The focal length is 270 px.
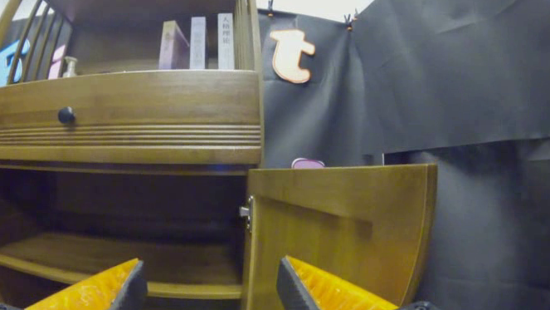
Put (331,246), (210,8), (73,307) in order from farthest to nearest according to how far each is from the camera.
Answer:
(210,8) > (331,246) > (73,307)

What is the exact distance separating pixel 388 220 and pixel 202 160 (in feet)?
0.824

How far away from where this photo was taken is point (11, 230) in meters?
0.340

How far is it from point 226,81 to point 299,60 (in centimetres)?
76.3

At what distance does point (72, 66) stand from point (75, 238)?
1.804 ft

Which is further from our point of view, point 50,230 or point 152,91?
point 50,230

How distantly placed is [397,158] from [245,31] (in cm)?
64.1

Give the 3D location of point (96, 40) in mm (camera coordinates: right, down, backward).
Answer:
(-536, -427, -629)

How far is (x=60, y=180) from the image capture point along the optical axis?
1.725ft

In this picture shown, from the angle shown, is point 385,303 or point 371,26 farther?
point 371,26

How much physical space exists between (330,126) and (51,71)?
0.988m

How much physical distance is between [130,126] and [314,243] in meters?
0.273

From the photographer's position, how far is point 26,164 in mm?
261

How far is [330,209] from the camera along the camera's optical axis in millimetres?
172

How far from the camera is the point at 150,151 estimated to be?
30.9 centimetres

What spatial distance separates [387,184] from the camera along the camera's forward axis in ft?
0.417

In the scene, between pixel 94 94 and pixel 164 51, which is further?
pixel 164 51

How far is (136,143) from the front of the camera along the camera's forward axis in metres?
0.305

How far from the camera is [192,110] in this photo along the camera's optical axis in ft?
1.081

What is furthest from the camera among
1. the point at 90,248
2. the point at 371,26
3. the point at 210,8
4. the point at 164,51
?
the point at 371,26

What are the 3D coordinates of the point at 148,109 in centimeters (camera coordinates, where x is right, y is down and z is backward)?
(-16.2, -7.0, -31.5)

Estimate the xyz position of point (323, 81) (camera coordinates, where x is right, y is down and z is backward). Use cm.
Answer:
(20.6, -33.0, -103.6)

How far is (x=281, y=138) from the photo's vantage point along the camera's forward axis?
95.2 centimetres
